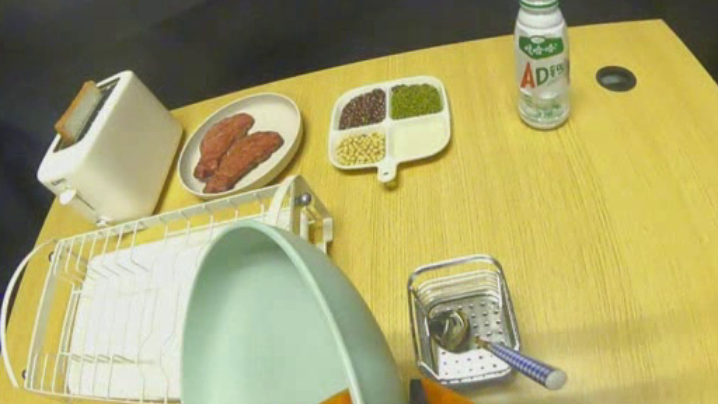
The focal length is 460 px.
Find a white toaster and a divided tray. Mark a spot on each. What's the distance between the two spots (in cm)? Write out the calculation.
White toaster: pixel (112, 146), depth ≈ 52.3 cm
Divided tray: pixel (389, 124), depth ≈ 57.1 cm
Gap across the image ≈ 36.9 cm
Depth gap = 57.1 - 52.3 = 4.8 cm
Distance = sqrt(gap across the image^2 + depth gap^2) = sqrt(36.9^2 + 4.8^2) = 37.2 cm
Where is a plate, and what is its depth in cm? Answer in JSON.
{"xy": [272, 357], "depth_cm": 20.5}
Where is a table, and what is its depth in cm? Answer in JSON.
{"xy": [679, 272], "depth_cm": 36.6}
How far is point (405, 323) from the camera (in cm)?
40.9
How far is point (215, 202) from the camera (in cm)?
49.2
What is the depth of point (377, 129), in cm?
57.0
